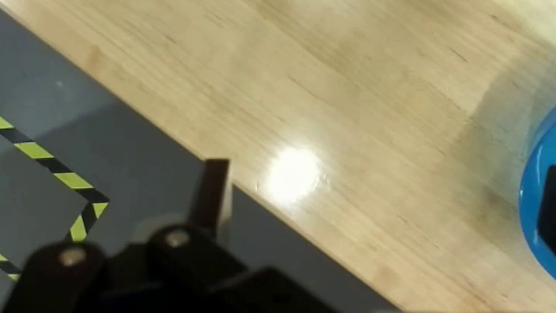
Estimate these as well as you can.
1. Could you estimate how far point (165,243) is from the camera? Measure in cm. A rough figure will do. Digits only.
11
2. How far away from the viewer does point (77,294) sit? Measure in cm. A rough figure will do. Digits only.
10
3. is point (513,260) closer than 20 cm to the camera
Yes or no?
no
